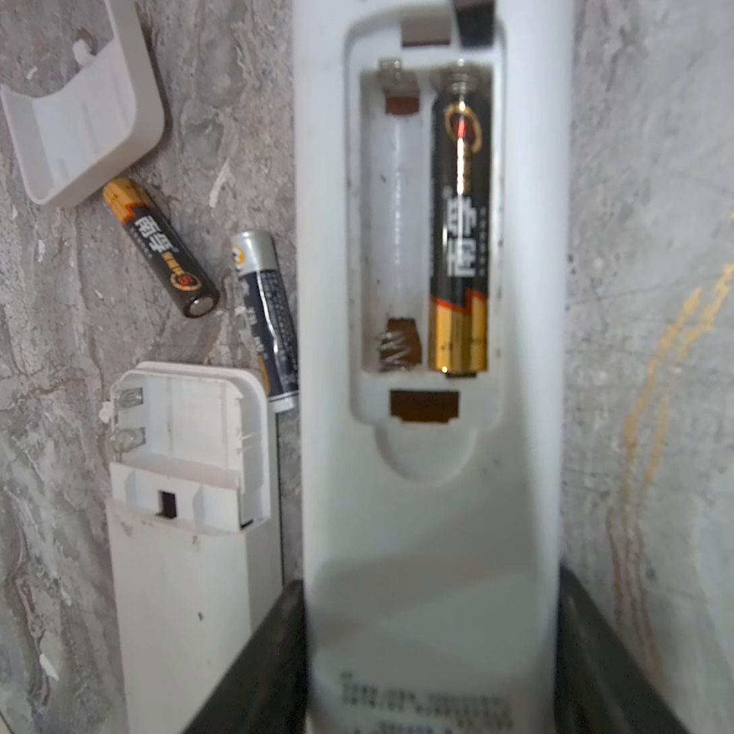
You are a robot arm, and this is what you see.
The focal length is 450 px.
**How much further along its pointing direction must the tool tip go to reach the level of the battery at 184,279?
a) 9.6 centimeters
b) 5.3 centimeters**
b

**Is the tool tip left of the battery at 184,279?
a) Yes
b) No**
b

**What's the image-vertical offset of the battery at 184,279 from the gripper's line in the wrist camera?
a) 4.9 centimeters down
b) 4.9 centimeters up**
b

